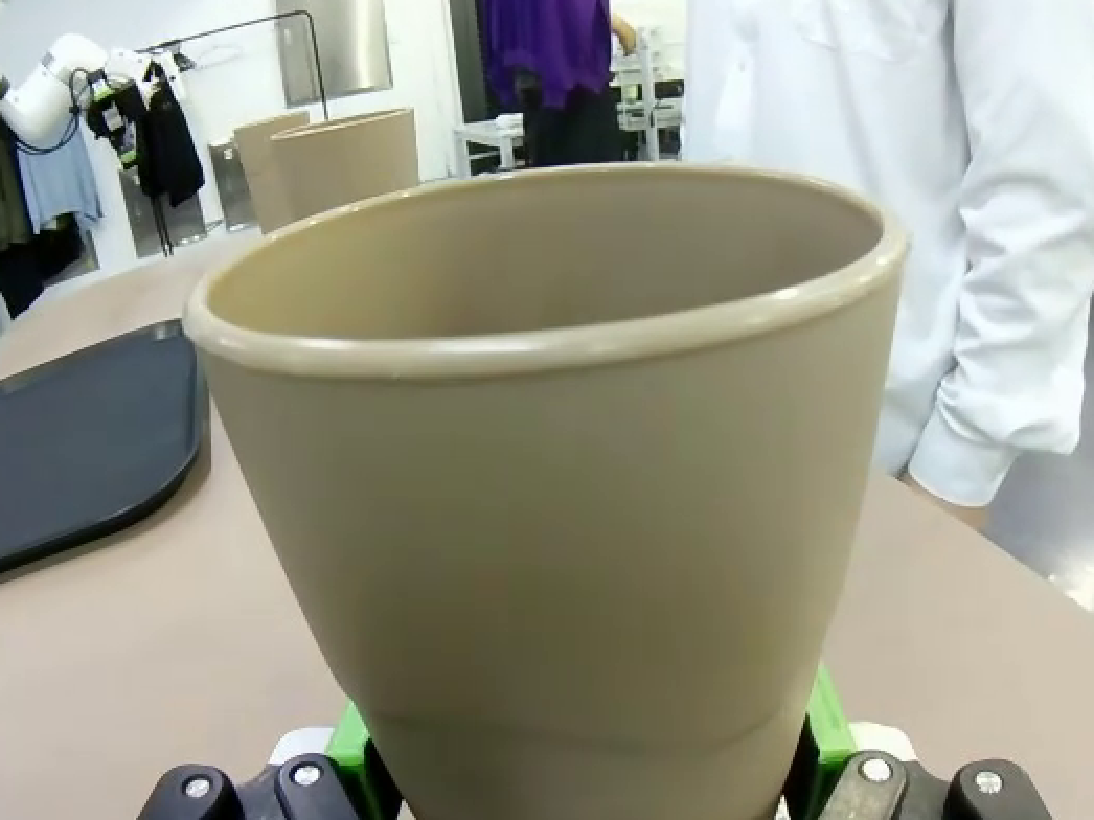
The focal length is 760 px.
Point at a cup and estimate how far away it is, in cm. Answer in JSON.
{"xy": [549, 415], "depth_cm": 5.4}
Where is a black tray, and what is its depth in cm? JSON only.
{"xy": [76, 446], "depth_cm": 41.7}
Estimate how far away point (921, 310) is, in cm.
52.7
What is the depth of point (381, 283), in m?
0.111
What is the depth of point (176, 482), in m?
0.353
